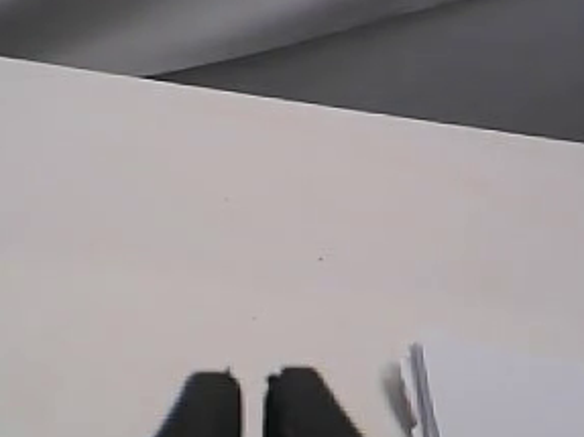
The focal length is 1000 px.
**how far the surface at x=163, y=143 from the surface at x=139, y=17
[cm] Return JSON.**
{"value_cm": 37.1}

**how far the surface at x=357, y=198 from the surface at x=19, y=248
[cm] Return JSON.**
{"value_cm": 21.0}

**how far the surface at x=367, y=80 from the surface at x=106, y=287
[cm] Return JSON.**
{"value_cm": 60.3}

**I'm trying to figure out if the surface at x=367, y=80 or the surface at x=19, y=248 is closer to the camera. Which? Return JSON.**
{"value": "surface at x=19, y=248"}

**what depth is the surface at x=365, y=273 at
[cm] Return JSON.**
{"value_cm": 53.3}

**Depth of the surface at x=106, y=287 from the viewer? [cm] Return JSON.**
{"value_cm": 47.9}

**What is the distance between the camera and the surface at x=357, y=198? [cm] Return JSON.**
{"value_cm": 60.7}

